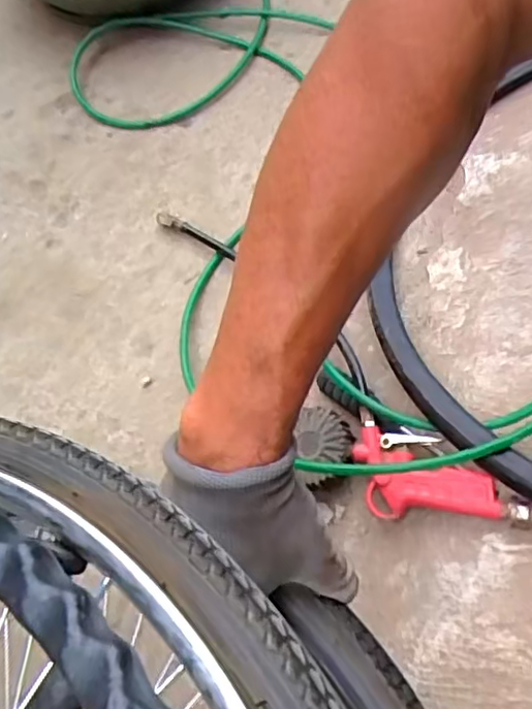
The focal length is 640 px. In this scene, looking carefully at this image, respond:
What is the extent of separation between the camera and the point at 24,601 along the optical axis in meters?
0.222

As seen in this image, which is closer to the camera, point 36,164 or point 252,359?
point 252,359

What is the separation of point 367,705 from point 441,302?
386mm

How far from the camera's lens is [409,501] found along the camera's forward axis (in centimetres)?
52.0

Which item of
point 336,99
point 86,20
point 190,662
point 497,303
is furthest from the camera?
point 86,20

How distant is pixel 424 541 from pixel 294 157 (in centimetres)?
36.7

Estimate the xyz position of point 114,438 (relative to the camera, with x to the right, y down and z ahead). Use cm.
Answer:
(-14.6, 8.0, 62.8)

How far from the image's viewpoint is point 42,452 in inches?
11.19

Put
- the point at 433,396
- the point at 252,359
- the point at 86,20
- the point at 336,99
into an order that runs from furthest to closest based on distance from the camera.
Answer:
the point at 86,20 > the point at 433,396 > the point at 252,359 > the point at 336,99

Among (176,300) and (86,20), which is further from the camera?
(86,20)

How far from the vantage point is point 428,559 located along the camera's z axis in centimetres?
51.4

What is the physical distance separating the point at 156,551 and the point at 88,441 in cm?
40.3

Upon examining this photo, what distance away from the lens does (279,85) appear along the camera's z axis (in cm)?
80.9

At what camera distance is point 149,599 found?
0.789 ft

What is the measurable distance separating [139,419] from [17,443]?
34.3 cm

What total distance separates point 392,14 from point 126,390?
1.593 ft

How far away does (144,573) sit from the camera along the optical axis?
0.246 m

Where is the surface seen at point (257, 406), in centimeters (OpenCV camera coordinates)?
(-0.4, 2.4, 30.0)

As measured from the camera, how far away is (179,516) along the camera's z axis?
25.6 cm

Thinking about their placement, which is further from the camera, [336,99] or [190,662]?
[336,99]

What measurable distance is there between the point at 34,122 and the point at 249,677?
77.8cm

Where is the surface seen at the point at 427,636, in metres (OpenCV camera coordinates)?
(0.122, 0.212, 0.486)

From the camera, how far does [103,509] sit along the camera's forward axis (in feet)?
0.862
